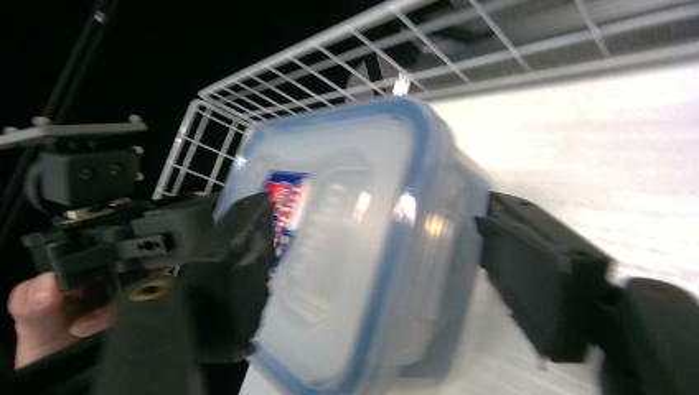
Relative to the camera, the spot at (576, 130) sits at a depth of 8 inches.
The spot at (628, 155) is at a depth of 7 inches.
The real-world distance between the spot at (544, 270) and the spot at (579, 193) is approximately 6 inches.
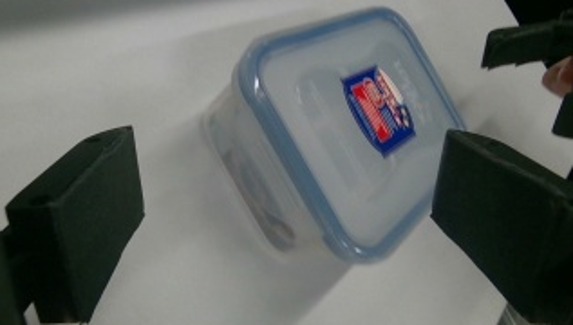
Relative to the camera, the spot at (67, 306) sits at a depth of 3 inches.
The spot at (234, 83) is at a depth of 5 inches.
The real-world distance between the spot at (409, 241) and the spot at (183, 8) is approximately 7 inches.
